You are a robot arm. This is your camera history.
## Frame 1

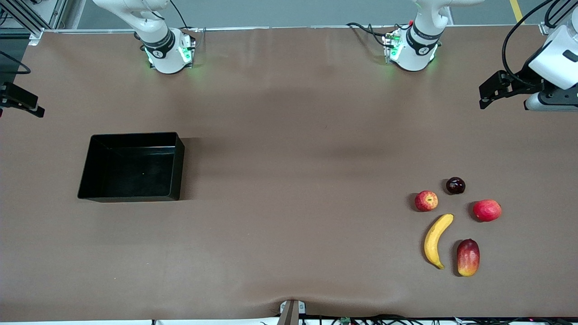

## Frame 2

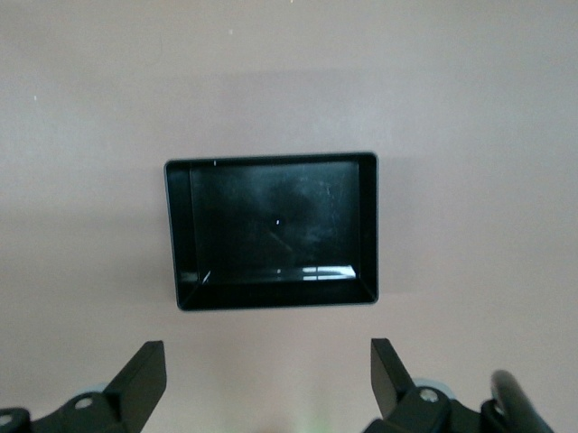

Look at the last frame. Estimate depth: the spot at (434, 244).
637 millimetres
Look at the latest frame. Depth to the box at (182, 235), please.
571 millimetres
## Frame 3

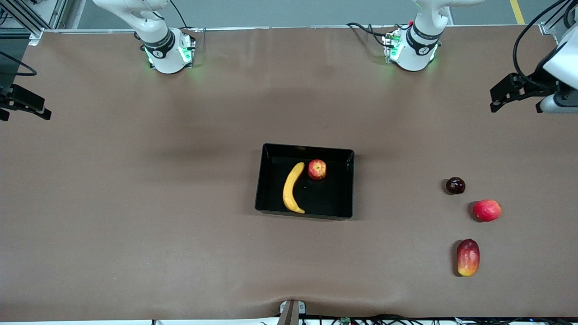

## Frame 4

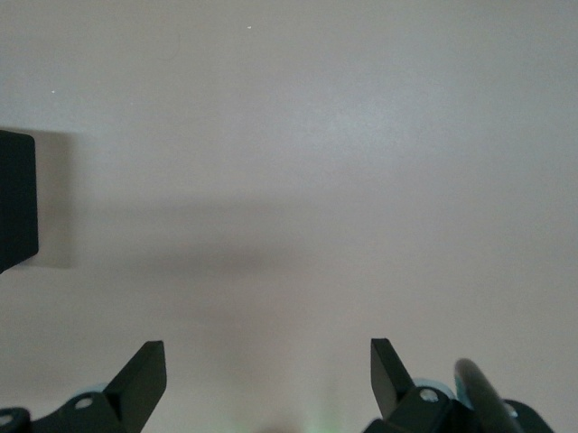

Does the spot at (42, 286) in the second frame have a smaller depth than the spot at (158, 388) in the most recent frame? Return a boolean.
false
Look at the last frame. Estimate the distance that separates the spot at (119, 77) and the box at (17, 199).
262 millimetres
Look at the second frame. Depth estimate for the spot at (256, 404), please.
691 millimetres
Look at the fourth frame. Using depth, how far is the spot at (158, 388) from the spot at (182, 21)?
597 millimetres
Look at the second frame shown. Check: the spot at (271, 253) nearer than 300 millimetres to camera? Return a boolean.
false
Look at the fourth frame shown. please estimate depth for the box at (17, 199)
563 millimetres
